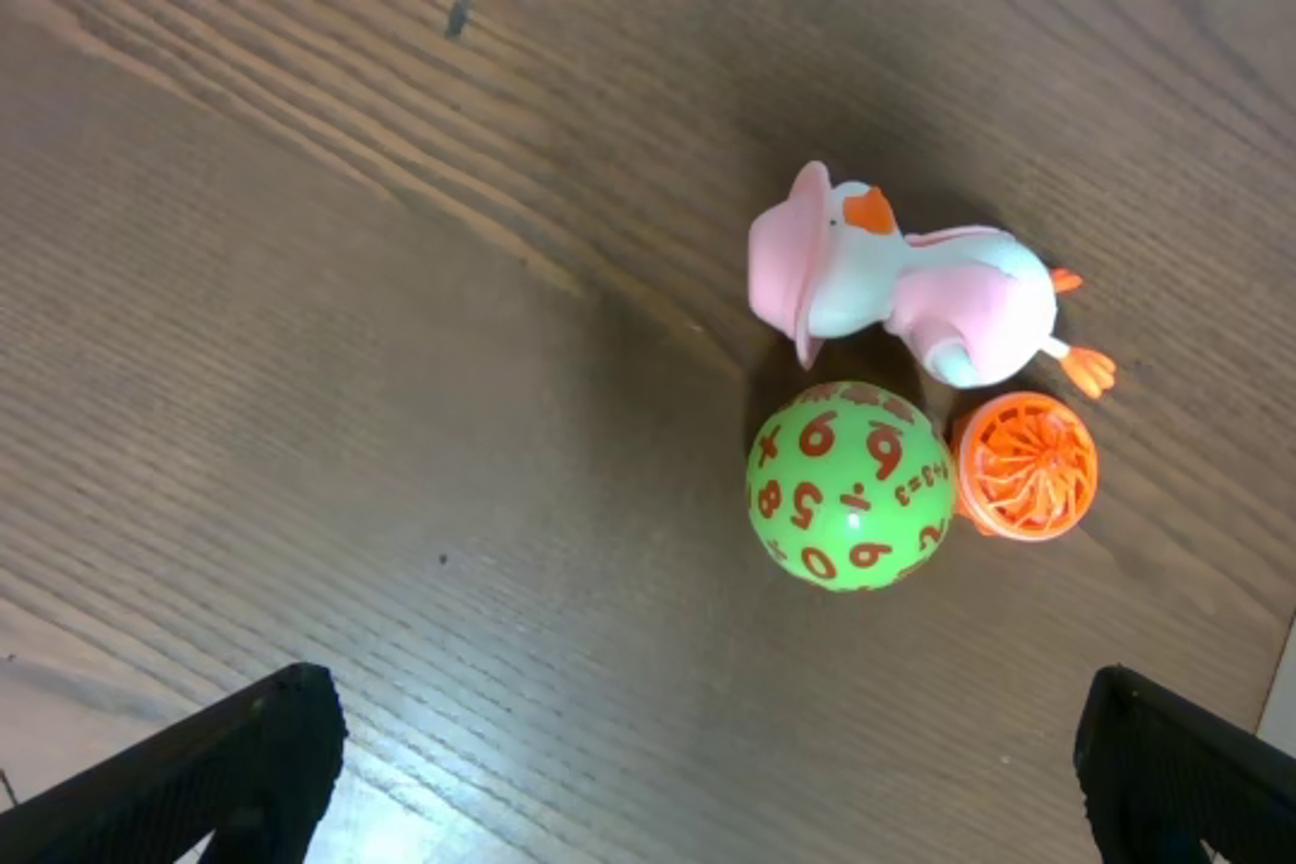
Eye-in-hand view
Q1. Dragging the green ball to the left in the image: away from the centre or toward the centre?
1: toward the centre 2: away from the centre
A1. 1

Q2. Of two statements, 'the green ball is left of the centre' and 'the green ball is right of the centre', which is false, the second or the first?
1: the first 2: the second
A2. 1

